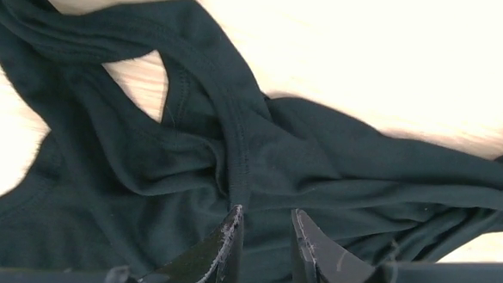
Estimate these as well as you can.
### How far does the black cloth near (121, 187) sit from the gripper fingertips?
My estimate: 11.5 cm.

